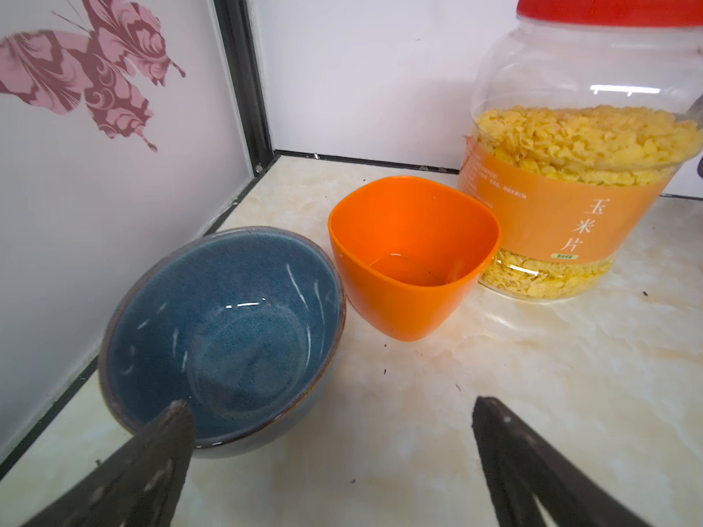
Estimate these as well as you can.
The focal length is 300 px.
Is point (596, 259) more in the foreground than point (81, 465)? no
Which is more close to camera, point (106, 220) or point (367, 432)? point (367, 432)
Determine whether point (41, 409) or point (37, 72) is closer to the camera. point (37, 72)
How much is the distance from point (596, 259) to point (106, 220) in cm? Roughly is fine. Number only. 42
